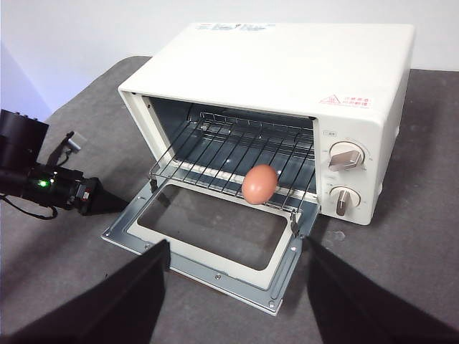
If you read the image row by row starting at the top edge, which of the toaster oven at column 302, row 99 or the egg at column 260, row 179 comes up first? the toaster oven
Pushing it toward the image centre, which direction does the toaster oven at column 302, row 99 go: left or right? left
